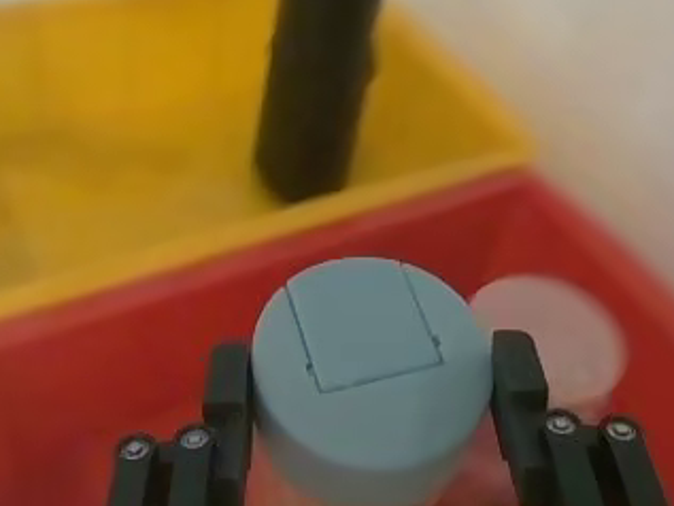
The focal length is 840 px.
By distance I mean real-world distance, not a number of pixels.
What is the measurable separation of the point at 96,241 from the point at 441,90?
6.67 inches

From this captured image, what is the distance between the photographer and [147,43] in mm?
409

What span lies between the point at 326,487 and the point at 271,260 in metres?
0.131

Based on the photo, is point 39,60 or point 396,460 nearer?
point 396,460

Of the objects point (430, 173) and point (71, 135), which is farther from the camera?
point (71, 135)

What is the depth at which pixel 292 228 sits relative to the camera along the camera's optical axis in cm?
29.3

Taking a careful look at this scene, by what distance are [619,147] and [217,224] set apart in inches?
7.21

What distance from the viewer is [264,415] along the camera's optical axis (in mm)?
164

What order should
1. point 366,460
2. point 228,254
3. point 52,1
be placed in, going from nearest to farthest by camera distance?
1. point 366,460
2. point 228,254
3. point 52,1

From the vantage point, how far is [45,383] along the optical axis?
263 mm

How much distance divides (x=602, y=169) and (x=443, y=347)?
23.5cm

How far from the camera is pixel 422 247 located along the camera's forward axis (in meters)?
0.321

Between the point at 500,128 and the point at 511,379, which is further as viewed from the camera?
the point at 500,128

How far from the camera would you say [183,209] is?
1.282 feet

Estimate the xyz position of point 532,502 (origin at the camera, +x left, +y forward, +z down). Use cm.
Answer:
(-3.4, 15.0, 4.4)

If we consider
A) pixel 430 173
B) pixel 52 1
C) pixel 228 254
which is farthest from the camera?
pixel 52 1

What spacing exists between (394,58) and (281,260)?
164 mm

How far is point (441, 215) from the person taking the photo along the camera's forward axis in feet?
1.032

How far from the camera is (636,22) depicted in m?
0.338

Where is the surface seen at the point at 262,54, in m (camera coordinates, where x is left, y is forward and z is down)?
(0.040, 0.443, -0.107)

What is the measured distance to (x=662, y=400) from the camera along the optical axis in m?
0.296

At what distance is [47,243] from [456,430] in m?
0.254

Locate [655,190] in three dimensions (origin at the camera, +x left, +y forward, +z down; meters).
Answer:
(-0.135, 0.350, -0.027)
